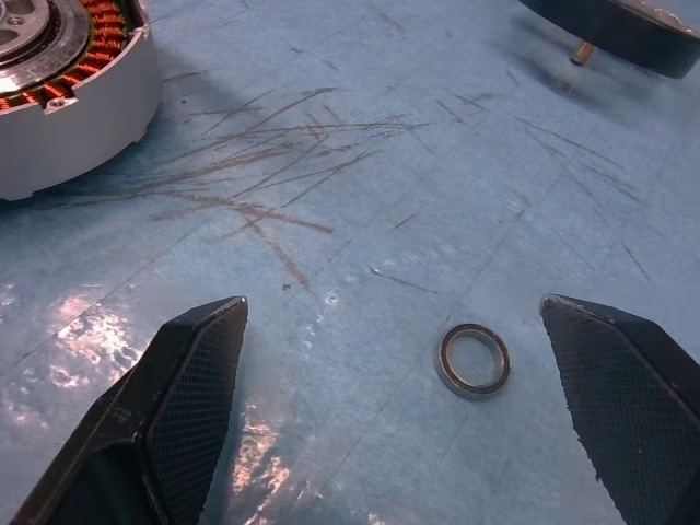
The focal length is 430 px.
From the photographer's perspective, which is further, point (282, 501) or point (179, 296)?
point (179, 296)

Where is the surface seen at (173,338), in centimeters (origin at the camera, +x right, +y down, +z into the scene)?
(-2.9, 1.3, 7.3)

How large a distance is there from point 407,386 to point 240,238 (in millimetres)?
62

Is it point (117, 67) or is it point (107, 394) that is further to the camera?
point (117, 67)

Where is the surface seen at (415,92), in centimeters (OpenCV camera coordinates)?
(2.9, -6.9, 17.3)

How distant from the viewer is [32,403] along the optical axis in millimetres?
96

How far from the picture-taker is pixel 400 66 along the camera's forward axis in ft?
0.592

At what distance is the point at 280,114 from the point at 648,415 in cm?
13.7

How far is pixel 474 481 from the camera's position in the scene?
4.01 inches

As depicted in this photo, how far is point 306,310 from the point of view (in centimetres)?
11.8

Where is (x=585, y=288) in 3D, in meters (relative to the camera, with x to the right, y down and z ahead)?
(0.077, 0.008, 0.137)

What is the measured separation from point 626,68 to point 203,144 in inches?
7.94

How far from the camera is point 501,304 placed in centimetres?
12.8

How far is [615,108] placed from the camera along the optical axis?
0.189 m

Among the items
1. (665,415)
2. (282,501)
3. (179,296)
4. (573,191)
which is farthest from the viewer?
(573,191)

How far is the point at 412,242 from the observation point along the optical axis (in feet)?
0.443

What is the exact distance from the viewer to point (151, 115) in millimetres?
131

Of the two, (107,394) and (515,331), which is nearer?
(107,394)

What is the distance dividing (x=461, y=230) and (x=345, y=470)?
3.20 inches

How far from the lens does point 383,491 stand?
3.84 inches

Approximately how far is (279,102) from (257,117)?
0.012 metres

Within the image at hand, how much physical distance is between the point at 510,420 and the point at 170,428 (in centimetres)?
8.5

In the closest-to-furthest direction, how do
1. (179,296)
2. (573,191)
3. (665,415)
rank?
1. (665,415)
2. (179,296)
3. (573,191)
